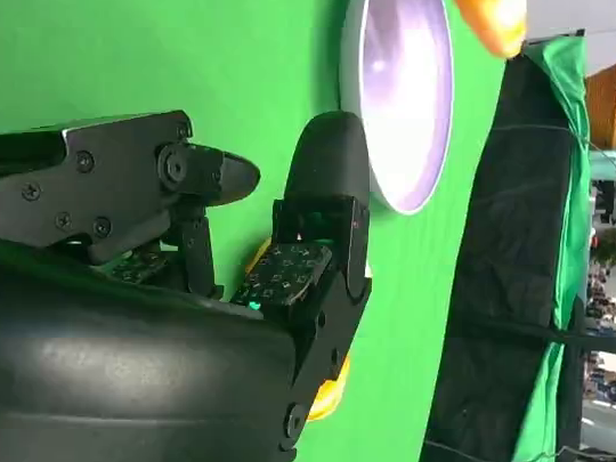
What is the distance between the camera and the plate @ [404, 81] in centimeters? Leave out the unit.
=> 34.3
The surface at [248, 96] closer than the surface at [380, 61]? Return a boolean.
=> True
From the camera, how far is the surface at [601, 47] in centimeters? Leave out the unit.
=> 197.8
the depth at the surface at [567, 72] in centimeters? Leave out the unit.
=> 96.9
how far behind the surface at [382, 75], depth-wise, is the surface at [494, 448] in centimeters? Leave out the unit.
=> 31.6
How far is the surface at [274, 24] from me, looking through this camera in centimeters? Leave out the unit.
=> 22.1
